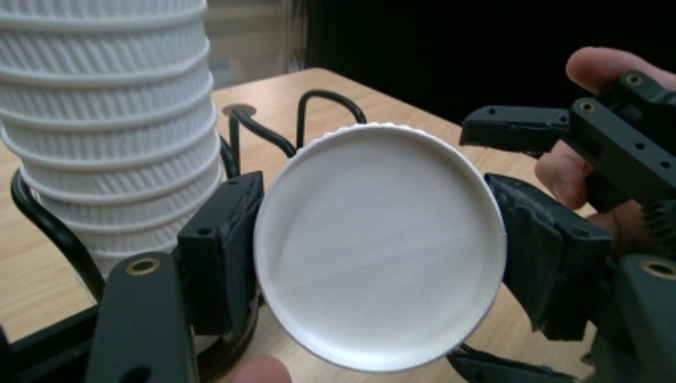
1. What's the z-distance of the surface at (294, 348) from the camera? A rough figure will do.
23 cm.
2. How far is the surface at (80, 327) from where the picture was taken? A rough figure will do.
7 cm.
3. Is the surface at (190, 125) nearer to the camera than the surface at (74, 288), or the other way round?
The surface at (190, 125).
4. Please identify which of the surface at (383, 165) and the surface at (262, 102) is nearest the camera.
The surface at (383, 165).
